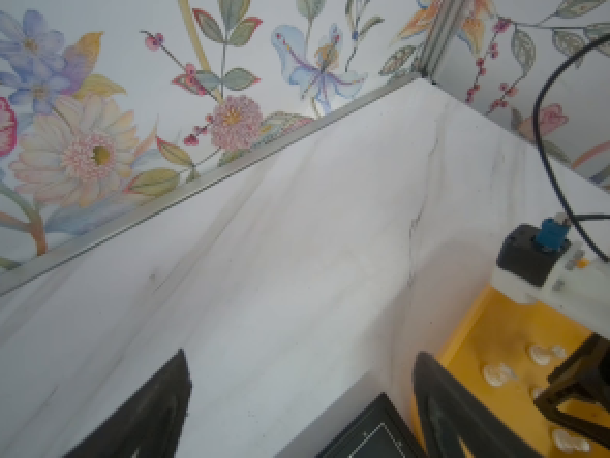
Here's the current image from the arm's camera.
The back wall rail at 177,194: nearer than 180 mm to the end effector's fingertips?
no

